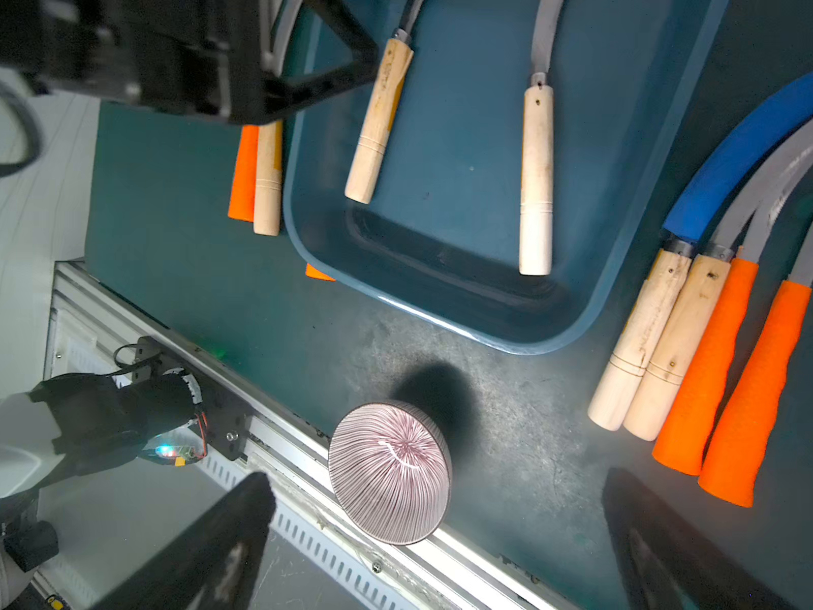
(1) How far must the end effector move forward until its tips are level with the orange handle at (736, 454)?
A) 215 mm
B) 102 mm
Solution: B
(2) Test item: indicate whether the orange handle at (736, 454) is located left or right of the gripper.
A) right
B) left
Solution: A
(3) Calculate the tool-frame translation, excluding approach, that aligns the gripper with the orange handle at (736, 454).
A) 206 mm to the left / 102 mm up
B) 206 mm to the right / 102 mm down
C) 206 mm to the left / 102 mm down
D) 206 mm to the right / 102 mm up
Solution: B
